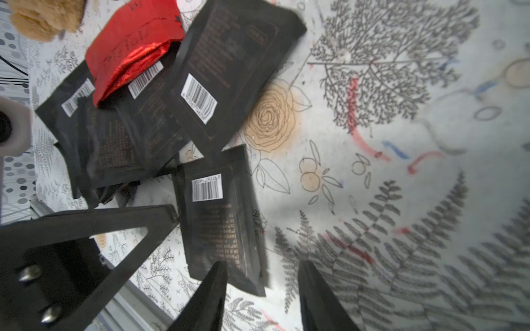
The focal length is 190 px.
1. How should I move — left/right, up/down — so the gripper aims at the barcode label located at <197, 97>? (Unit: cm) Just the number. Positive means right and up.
(-4.5, +7.0)
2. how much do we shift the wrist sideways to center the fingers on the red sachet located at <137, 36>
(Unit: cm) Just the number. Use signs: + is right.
-9.3
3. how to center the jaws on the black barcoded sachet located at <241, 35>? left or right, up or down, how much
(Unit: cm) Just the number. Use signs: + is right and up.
(-1.3, +10.3)
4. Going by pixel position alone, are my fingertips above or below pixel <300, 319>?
above
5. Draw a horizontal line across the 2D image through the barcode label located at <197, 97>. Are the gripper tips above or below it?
below
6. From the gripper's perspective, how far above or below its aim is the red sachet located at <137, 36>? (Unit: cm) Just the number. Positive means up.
+10.6
